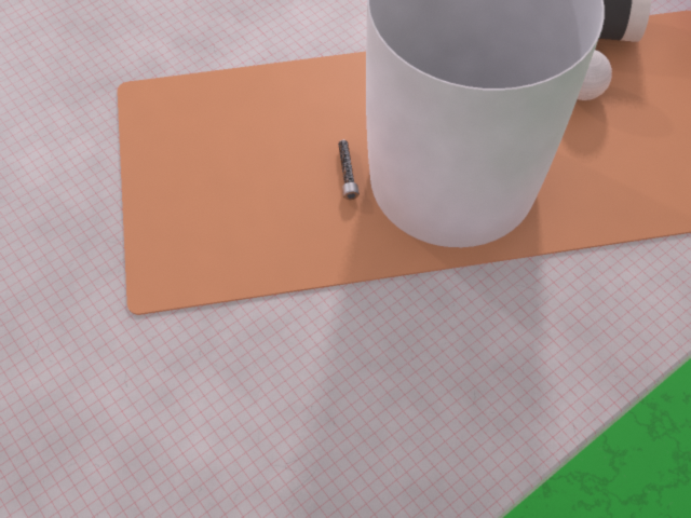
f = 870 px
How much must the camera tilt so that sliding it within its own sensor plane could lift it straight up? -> 60°.
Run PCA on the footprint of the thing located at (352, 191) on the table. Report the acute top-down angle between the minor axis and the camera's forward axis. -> 83°.
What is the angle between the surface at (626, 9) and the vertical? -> 46°.
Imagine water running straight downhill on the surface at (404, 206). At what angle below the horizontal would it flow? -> 87°.
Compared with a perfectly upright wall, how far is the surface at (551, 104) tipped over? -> 0°.
